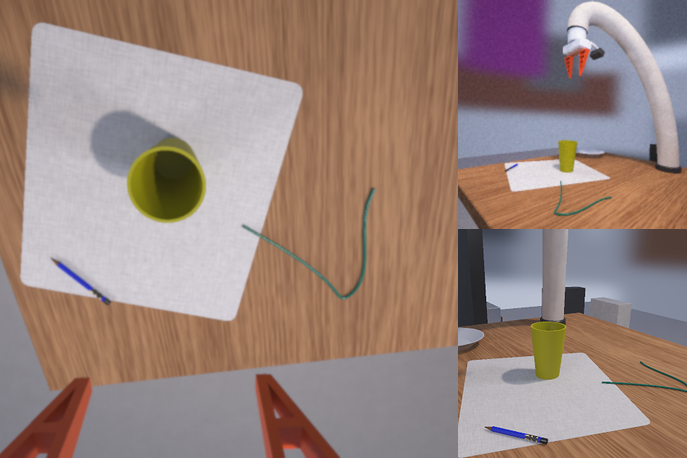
How far off is the pencil seen at column 81, row 282 from the surface at column 267, row 89?
Going straight from the surface at column 267, row 89 to the pencil seen at column 81, row 282 covers 0.305 m.
Depth check: which is nearer the camera, the pencil seen at column 81, row 282 or the surface at column 121, row 434?
Comparing the pencil seen at column 81, row 282 with the surface at column 121, row 434, the nearer to the camera is the pencil seen at column 81, row 282.
Is the surface at column 3, row 326 at a shallower depth than the cup seen at column 167, row 181? (Y/N)
N
